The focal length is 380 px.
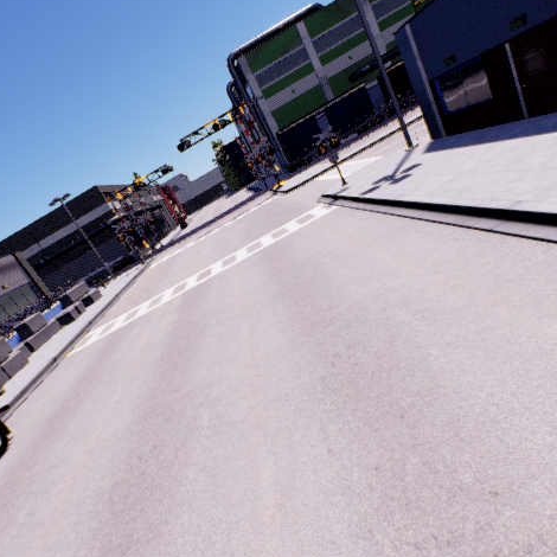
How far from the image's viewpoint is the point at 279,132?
50.6 meters

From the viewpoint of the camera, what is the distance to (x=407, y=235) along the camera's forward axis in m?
9.74

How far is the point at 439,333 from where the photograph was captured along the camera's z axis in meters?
5.47

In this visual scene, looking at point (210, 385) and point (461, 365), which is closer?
point (461, 365)

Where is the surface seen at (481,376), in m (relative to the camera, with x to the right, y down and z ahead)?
(2.28, 1.12, 4.38)

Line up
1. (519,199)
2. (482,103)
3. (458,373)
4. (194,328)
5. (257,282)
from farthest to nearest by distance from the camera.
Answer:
1. (482,103)
2. (257,282)
3. (194,328)
4. (519,199)
5. (458,373)

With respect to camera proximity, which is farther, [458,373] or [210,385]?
[210,385]

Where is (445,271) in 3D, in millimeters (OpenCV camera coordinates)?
(2965, -88, 7060)

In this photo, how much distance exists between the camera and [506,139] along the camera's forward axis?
40.6 feet

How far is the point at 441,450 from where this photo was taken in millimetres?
3722

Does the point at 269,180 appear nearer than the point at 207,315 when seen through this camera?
No

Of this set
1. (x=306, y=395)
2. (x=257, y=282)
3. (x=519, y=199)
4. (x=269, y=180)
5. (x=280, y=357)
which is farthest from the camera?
(x=269, y=180)

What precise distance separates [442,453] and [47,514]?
627 centimetres

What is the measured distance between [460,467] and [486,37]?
49.2ft

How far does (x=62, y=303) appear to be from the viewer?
28.7m

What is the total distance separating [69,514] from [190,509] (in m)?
2.59

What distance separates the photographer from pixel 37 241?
1949 inches

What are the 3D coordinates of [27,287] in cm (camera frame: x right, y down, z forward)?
(-2005, 75, 2898)

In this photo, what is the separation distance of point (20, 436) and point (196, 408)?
697cm

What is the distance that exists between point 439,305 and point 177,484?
477 centimetres

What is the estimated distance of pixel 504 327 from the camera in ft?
16.3

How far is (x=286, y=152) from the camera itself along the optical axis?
1872 inches

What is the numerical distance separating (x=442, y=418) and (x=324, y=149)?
665 inches
